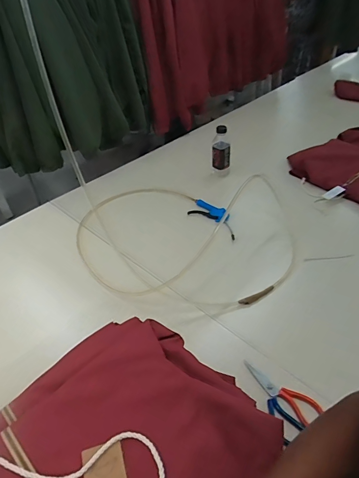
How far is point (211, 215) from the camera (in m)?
1.164
